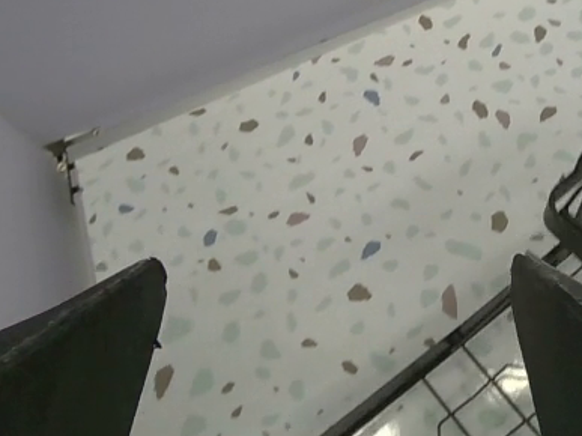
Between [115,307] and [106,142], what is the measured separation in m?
0.526

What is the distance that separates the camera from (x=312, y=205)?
20.71 inches

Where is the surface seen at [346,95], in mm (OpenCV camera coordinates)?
(54, -120, 563)

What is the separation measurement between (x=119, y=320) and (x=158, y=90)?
1.720ft

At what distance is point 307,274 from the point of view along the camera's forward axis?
0.502 m

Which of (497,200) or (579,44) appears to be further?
(579,44)

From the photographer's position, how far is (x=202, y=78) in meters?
0.615

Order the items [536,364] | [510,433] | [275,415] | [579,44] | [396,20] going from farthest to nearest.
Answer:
[396,20] → [579,44] → [275,415] → [510,433] → [536,364]

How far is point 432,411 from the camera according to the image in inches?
16.72

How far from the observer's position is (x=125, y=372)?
5.17 inches

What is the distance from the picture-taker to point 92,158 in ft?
2.002

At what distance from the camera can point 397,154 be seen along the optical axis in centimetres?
52.4

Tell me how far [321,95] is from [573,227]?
1.262ft

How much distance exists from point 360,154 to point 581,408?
1.464 ft

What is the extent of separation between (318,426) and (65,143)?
1.304 ft

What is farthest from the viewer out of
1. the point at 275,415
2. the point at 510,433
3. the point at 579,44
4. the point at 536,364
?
the point at 579,44

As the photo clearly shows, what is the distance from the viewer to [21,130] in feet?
2.023

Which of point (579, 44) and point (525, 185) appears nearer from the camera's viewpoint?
point (525, 185)

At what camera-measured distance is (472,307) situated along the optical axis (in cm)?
45.4

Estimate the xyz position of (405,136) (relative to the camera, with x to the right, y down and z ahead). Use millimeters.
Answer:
(105, -76, 529)

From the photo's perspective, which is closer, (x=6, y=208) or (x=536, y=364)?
(x=536, y=364)

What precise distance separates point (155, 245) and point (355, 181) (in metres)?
0.189

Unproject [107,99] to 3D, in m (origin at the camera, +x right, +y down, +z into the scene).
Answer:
(-0.184, -0.121, 0.615)
